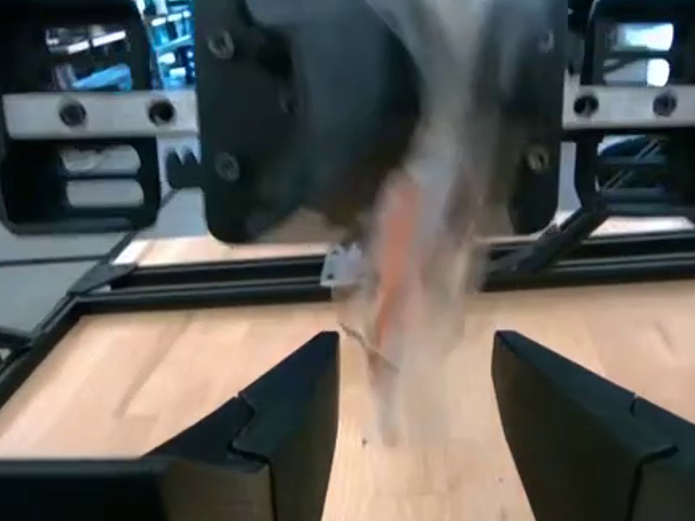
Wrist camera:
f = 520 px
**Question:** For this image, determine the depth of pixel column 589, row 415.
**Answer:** approximately 2.7 inches

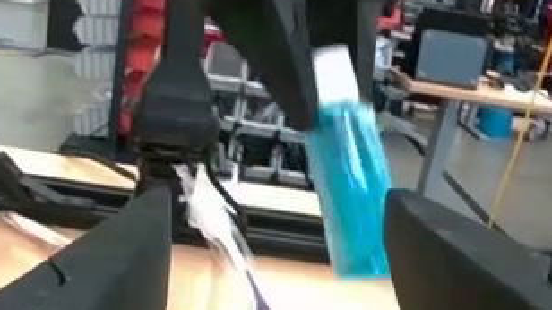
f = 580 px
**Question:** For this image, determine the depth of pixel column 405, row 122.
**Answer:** approximately 144.2 inches

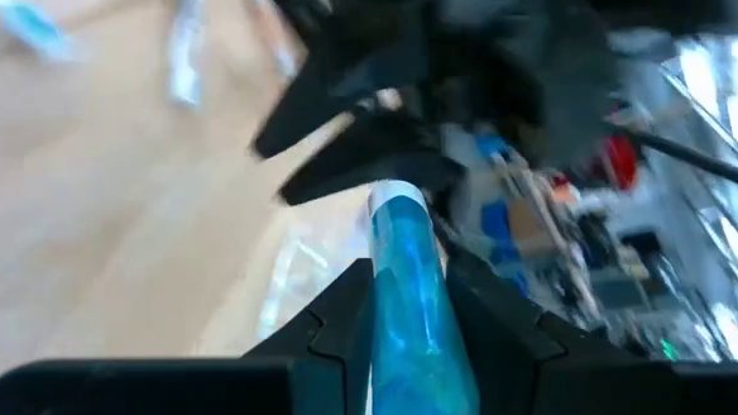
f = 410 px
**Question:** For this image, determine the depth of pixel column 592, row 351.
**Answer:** approximately 2.3 inches

